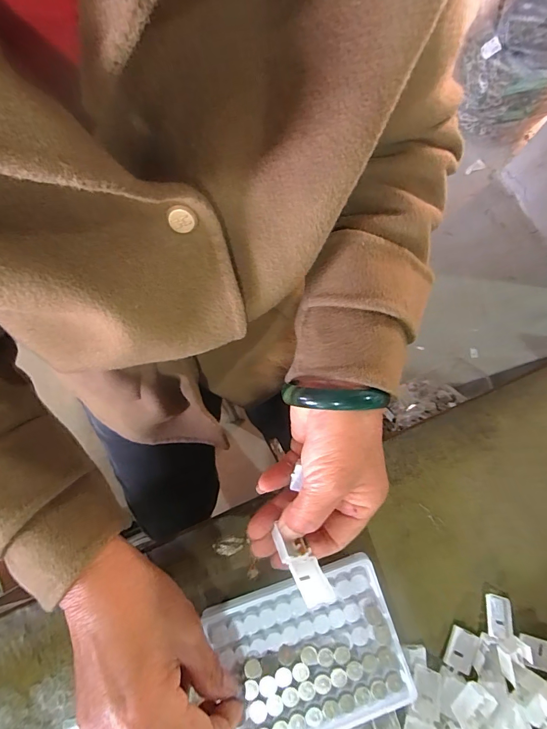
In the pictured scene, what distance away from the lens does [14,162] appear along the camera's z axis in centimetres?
11.4

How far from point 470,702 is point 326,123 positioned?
13.96 inches

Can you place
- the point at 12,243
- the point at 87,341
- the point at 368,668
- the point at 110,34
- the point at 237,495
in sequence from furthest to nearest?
the point at 237,495
the point at 368,668
the point at 87,341
the point at 12,243
the point at 110,34

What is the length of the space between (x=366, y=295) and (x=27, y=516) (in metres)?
0.245

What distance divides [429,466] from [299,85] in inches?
10.71

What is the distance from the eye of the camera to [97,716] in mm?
196

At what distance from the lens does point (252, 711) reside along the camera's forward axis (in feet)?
0.802

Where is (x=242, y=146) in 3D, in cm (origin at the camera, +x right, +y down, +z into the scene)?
(-1.6, -10.9, 18.7)

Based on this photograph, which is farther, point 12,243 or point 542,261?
point 542,261

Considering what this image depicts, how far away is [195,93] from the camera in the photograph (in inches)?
6.56

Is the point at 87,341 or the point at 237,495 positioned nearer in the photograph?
the point at 87,341

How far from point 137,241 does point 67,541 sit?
179 mm

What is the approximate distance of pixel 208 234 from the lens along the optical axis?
0.205 metres

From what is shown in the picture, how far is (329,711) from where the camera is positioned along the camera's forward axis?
0.246 meters

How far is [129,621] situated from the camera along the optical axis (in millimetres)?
213

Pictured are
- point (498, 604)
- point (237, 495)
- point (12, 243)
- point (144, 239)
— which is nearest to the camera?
point (12, 243)

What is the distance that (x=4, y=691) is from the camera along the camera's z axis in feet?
0.870

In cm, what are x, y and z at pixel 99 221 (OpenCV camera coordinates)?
(-8.5, -7.0, 18.3)

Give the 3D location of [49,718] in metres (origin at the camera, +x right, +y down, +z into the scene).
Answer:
(-0.156, 0.247, 0.261)

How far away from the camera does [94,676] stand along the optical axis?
0.205m

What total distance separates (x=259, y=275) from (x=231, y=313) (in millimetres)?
29

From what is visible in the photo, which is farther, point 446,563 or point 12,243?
point 446,563

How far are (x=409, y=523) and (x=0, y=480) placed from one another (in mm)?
285
